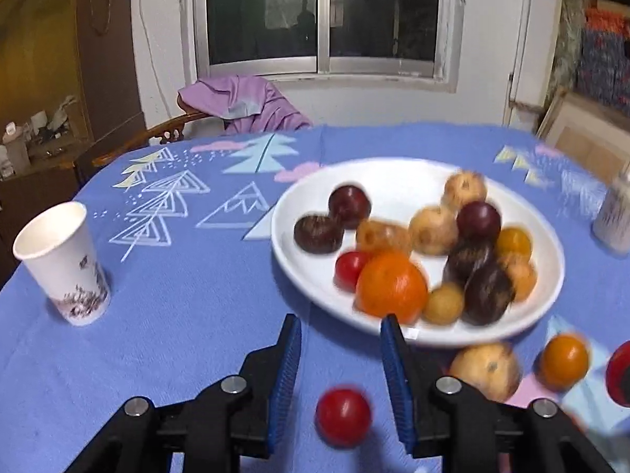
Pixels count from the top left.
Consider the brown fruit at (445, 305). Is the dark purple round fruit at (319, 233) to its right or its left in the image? Left
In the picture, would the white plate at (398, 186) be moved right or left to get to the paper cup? Left
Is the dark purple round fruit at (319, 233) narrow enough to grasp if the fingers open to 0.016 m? No
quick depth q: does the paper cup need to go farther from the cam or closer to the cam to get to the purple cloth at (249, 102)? Farther
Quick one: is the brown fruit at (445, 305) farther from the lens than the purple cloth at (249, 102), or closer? Closer
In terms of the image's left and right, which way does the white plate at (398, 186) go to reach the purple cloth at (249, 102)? Left
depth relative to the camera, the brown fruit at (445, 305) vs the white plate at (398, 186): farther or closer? Closer
